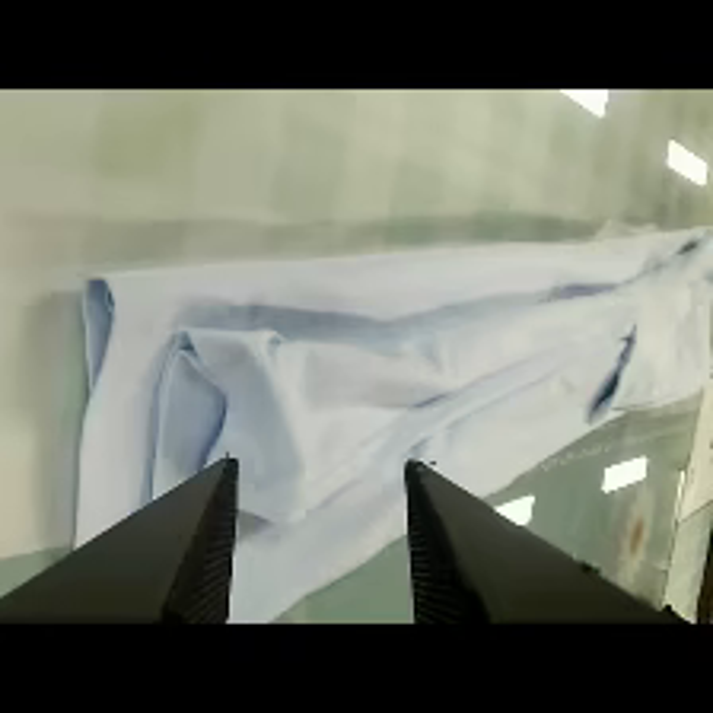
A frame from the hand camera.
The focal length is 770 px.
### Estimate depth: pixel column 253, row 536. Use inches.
12.3 in

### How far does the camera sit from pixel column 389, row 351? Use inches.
14.3 in

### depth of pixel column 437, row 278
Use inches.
15.3 in

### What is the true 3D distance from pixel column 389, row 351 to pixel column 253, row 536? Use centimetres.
10.9 cm

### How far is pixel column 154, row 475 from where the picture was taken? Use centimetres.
26.6 cm

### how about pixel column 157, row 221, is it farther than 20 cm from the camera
yes

